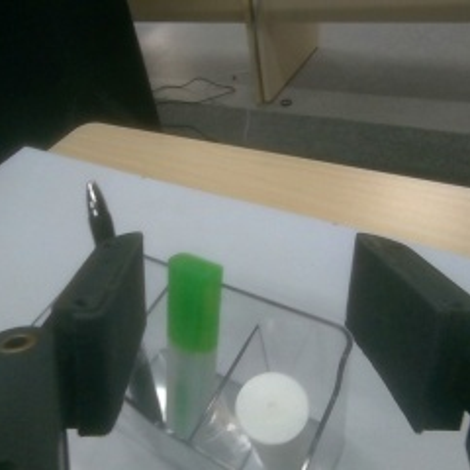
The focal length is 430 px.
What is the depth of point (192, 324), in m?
0.18
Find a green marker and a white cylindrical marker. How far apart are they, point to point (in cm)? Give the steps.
Green marker: at (196, 275), depth ≈ 17.9 cm
White cylindrical marker: at (271, 402), depth ≈ 15.7 cm
Offset across the image ≈ 5.3 cm
Depth offset = 17.9 - 15.7 = 2.2 cm
Straight-line distance = √(offset across the image² + depth offset²) = √(5.3² + 2.2²) = 5.7 cm
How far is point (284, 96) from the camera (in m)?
1.84
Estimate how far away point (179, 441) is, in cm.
15.9
